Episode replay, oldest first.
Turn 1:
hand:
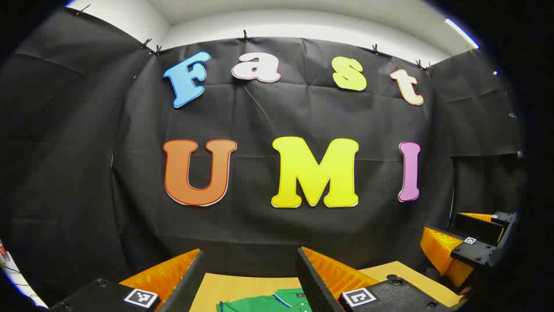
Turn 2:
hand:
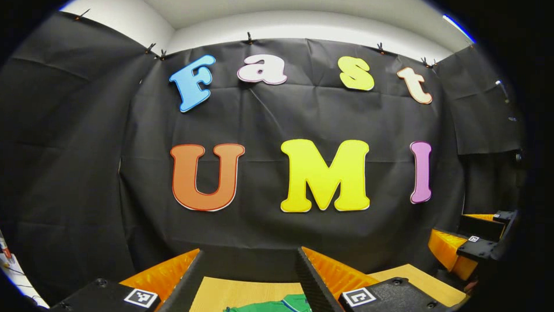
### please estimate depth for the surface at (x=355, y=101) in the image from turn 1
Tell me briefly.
Its depth is about 769 mm.

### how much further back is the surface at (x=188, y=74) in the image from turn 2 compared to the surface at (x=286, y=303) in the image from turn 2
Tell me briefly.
Just about 381 mm.

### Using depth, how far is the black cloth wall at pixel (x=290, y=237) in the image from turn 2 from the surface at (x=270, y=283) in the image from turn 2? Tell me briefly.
Somewhere around 228 mm.

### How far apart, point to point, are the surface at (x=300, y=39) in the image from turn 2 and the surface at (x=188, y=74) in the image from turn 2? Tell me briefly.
They're about 639 mm apart.

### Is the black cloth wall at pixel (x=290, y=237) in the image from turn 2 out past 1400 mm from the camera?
No.

